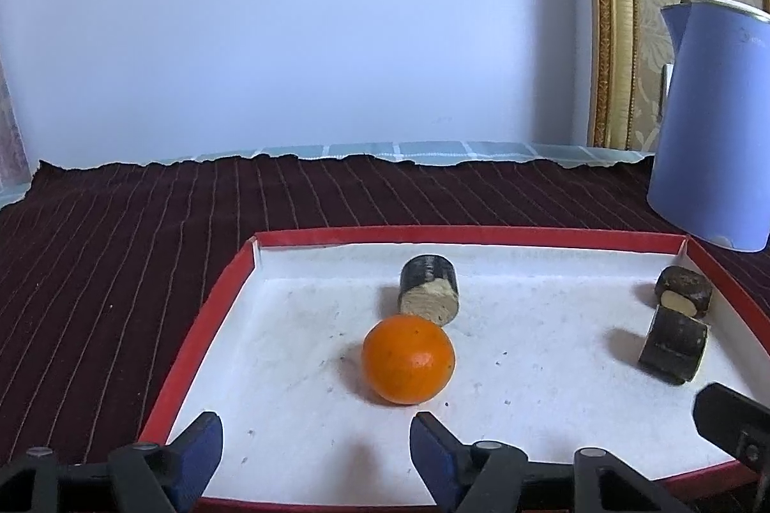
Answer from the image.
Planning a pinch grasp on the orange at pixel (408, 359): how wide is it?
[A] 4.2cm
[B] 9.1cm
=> A
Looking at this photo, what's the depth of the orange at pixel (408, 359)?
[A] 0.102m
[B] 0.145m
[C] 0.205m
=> C
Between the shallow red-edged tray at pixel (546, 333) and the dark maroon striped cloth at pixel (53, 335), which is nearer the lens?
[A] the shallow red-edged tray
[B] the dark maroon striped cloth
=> A
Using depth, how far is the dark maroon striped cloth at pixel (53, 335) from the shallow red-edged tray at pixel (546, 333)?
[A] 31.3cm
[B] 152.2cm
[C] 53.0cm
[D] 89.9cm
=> A
